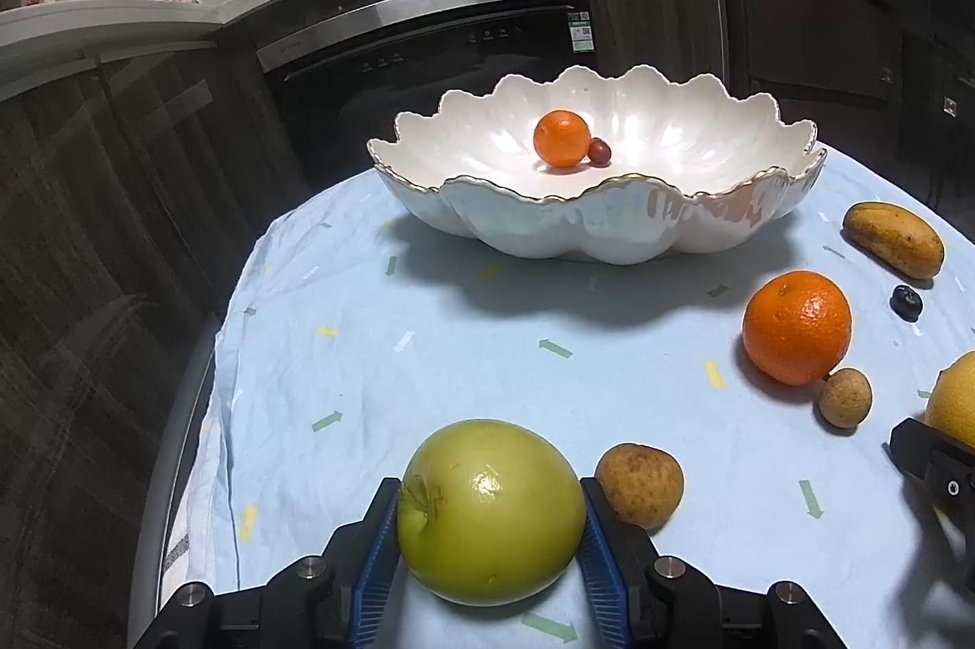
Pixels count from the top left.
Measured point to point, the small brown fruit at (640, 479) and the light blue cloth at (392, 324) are 143 mm apart.
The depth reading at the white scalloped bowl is 255 mm.
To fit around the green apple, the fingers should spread 44 mm.
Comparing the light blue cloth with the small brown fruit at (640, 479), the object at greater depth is the light blue cloth.
